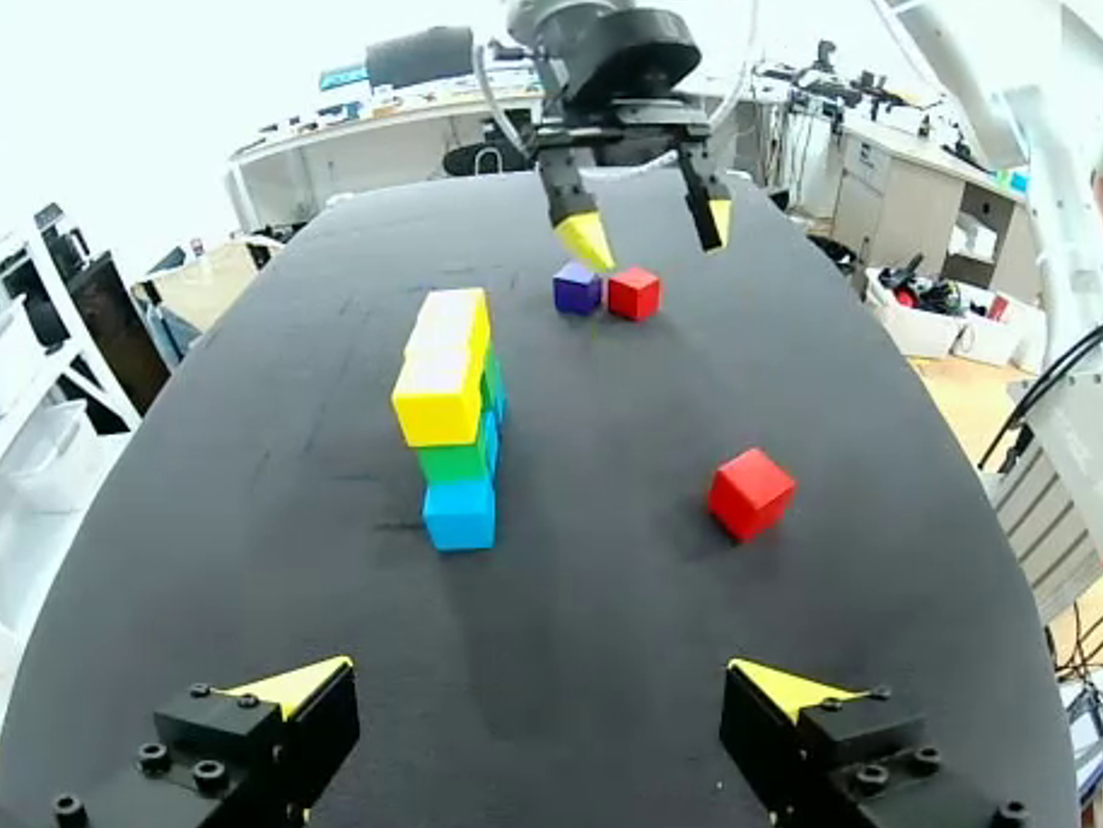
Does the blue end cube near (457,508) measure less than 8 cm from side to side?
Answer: Yes.
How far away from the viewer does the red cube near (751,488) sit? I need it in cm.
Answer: 23.3 cm.
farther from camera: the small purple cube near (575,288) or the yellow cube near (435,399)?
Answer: The small purple cube.
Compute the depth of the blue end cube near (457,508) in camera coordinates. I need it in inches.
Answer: 9.3 in.
